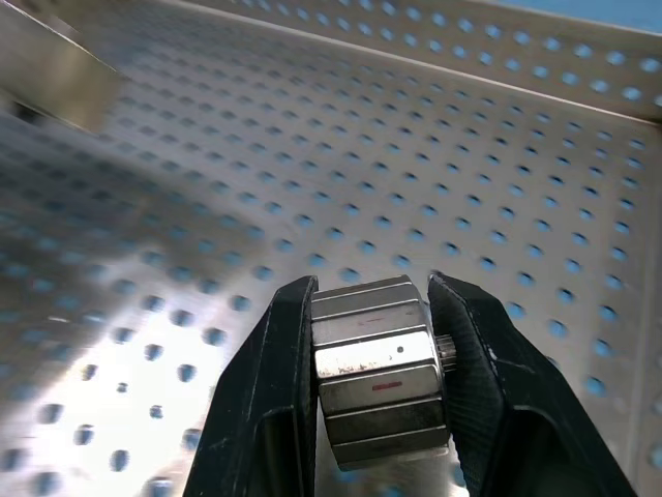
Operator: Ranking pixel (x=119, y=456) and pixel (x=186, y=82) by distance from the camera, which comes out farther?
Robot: pixel (x=186, y=82)
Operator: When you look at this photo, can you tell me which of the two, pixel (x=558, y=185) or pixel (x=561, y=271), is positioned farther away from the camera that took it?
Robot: pixel (x=558, y=185)
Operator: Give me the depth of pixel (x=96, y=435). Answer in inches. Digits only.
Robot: 5.1
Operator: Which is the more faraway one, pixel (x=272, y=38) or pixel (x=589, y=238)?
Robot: pixel (x=272, y=38)
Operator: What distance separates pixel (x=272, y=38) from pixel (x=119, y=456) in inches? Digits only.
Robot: 9.4
